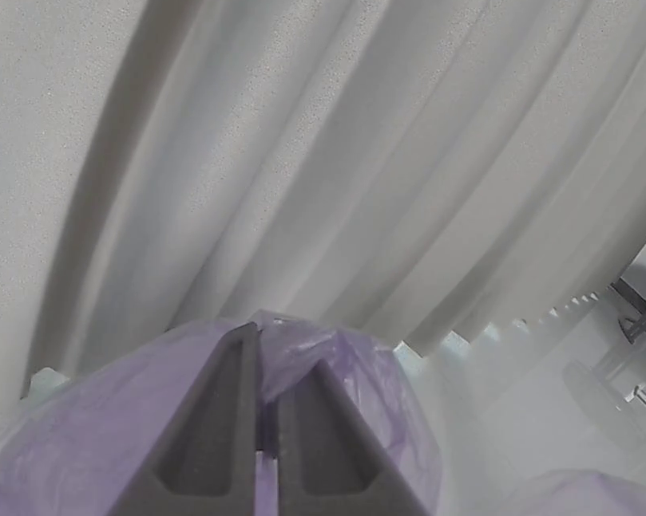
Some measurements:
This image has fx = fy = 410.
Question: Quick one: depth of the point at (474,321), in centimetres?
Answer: 97.2

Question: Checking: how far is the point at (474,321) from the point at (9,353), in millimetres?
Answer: 900

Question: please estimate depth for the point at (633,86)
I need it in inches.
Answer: 24.2

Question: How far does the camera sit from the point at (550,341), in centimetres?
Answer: 137.9

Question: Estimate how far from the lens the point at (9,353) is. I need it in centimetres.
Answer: 31.9

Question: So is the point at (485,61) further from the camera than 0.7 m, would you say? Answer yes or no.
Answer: No

